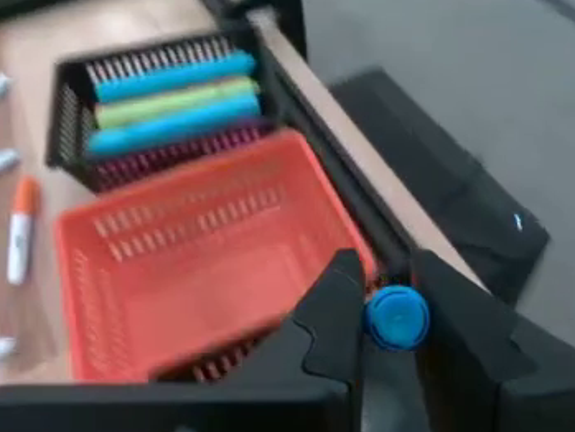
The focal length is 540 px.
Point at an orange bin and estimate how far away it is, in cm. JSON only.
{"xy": [195, 251], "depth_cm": 34.7}
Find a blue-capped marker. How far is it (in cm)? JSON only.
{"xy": [396, 307], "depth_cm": 8.5}
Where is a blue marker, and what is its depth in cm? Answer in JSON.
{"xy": [158, 81], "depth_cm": 40.7}
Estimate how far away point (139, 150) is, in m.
0.36
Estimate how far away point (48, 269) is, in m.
0.35
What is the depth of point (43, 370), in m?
0.30
